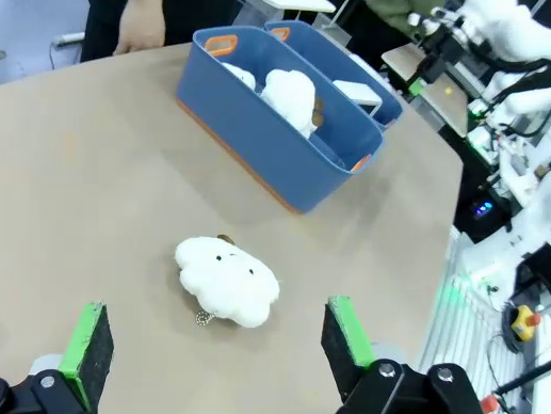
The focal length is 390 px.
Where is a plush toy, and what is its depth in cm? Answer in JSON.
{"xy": [228, 281], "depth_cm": 32.6}
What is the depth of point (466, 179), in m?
1.75
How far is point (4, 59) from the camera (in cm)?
156.2
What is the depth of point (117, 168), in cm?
41.0
